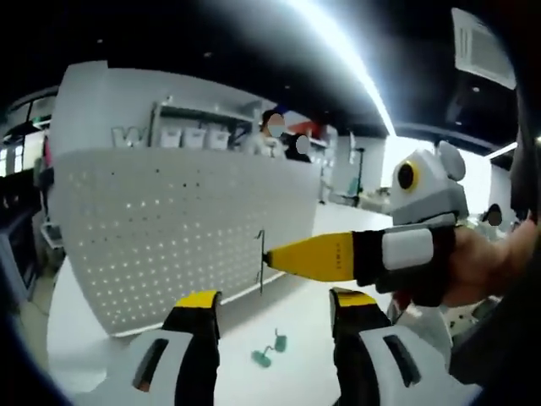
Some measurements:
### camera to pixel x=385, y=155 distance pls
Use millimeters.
around 4356 mm

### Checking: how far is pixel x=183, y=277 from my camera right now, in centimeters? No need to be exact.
around 32 cm

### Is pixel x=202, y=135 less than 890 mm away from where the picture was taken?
no

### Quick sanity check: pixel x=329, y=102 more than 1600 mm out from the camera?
yes

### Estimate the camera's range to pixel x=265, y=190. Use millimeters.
around 439 mm

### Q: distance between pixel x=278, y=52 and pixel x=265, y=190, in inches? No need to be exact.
around 110 in

